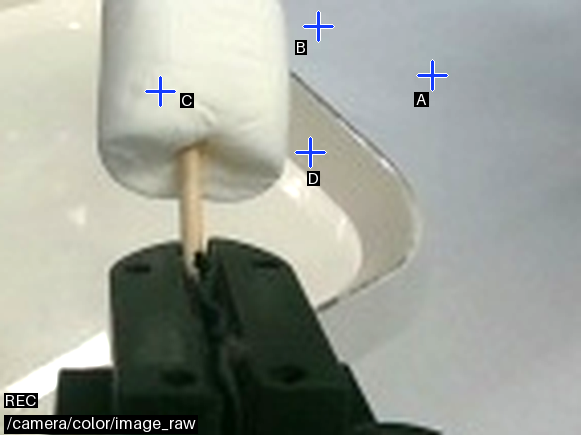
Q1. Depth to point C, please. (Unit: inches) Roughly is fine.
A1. About 4 in

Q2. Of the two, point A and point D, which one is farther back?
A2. Point A

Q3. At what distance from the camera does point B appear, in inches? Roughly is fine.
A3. About 13 in

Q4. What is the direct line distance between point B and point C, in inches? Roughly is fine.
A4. About 9 in

